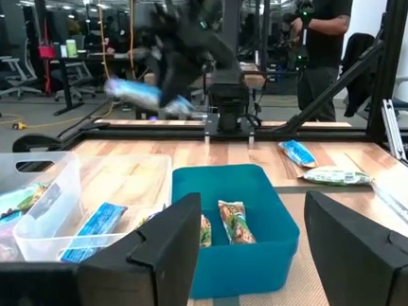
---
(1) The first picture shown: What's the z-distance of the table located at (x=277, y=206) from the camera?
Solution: 354mm
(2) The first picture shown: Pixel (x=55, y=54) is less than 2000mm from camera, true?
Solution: No
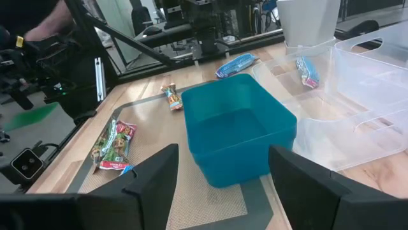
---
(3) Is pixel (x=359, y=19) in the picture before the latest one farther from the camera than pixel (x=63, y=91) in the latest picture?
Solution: Yes
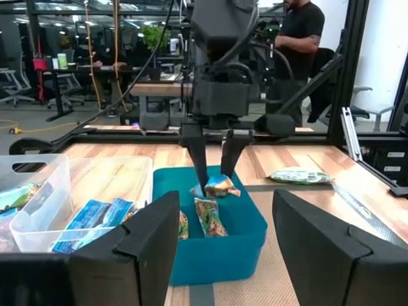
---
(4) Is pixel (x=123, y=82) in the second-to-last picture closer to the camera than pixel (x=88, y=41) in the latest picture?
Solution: Yes
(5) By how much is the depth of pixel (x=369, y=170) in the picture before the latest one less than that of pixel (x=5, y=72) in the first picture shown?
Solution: 3740mm
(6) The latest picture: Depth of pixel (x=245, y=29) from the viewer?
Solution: 257mm
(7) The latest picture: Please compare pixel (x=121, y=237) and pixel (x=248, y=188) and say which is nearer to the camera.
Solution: Pixel (x=121, y=237)
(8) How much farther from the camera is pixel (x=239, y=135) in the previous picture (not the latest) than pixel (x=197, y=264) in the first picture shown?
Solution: 63mm
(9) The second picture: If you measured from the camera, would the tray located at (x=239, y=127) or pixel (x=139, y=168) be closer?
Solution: Pixel (x=139, y=168)
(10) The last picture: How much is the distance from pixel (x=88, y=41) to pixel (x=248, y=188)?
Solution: 3624mm
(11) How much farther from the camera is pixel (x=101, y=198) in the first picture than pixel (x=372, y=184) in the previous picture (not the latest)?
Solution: 291mm
